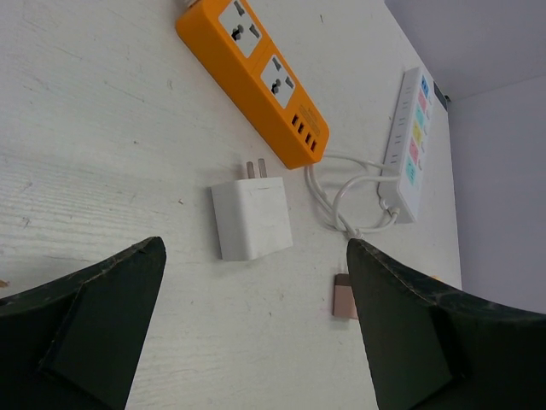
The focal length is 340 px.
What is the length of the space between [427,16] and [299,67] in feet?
1.461

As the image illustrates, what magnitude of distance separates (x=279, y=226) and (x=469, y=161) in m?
0.789

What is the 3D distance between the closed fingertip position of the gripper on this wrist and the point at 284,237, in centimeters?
10.7

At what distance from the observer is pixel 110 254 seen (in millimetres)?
188

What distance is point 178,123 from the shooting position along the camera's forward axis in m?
0.232

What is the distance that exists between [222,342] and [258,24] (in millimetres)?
240

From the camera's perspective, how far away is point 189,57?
0.805 ft

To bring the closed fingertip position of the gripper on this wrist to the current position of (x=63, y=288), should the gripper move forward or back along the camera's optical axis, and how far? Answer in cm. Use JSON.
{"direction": "back", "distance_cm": 6.1}

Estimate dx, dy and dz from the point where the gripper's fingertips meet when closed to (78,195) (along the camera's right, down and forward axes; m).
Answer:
(-0.096, -0.024, 0.029)

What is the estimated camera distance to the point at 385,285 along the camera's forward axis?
0.331ft

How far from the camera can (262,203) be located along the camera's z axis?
240mm

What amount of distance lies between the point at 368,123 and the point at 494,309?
1.416 feet

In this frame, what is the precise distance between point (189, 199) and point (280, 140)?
0.102 m

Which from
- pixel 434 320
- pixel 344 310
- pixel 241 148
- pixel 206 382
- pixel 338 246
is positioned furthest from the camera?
pixel 338 246

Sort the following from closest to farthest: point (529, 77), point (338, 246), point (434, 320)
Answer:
point (434, 320) < point (338, 246) < point (529, 77)

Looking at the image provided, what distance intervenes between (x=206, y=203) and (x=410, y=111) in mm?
427

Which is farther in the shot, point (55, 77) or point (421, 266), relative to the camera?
point (421, 266)

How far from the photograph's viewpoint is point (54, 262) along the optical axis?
167 mm

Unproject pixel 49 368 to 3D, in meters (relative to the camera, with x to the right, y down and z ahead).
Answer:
(-0.048, 0.036, 0.074)

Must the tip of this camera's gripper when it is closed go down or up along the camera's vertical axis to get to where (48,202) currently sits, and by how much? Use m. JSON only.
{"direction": "up", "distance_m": 0.020}

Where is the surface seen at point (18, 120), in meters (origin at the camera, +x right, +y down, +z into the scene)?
(-0.121, -0.043, 0.162)

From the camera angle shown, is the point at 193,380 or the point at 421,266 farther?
the point at 421,266

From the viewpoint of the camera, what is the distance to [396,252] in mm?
494

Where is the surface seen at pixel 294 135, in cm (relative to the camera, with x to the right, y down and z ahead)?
(2.4, -6.1, 28.1)

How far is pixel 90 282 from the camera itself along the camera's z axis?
0.304ft

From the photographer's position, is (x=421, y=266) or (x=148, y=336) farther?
(x=421, y=266)

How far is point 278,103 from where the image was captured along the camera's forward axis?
0.268m
